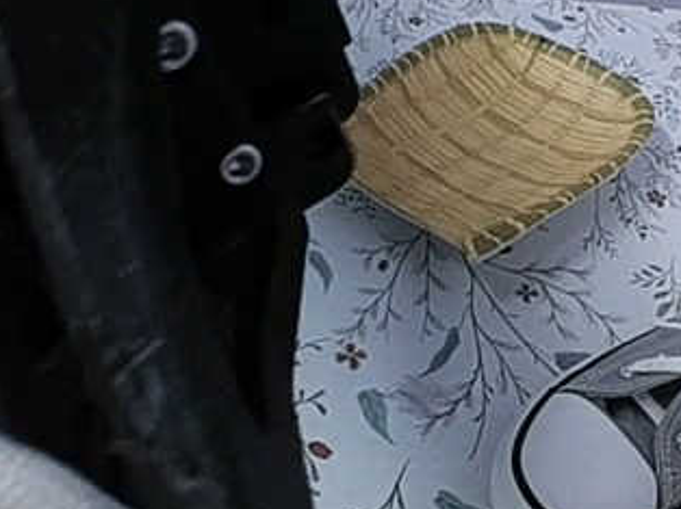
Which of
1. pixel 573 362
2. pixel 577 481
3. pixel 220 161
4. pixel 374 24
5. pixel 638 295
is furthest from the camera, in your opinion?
pixel 374 24

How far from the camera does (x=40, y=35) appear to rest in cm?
6.7

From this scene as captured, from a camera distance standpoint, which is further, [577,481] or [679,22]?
[679,22]

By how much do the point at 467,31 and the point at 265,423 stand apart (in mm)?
482

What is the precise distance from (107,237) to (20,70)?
0.070ft

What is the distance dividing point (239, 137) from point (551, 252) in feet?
1.118

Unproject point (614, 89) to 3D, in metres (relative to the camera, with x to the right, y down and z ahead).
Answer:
(0.186, -0.113, 0.473)

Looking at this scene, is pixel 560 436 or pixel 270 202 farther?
pixel 560 436

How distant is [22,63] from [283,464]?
0.151 feet

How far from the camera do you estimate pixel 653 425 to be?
28.5 centimetres

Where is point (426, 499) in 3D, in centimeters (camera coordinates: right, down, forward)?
(3.6, 10.8, 31.3)

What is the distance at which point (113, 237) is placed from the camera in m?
0.058

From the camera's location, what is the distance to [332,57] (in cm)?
11.8

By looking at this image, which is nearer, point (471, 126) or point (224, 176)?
point (224, 176)

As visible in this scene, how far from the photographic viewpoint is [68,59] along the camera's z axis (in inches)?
2.58

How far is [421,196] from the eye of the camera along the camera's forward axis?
0.408 metres

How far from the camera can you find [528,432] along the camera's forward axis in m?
0.295

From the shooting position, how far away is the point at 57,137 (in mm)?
62

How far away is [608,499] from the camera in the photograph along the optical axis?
0.876 ft

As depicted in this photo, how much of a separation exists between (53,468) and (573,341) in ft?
1.154

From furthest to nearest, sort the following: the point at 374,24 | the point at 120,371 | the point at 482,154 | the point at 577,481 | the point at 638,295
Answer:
the point at 374,24 > the point at 482,154 > the point at 638,295 > the point at 577,481 > the point at 120,371

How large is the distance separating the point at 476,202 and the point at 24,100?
35.8cm

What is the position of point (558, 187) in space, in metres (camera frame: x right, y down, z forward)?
(0.125, -0.039, 0.413)
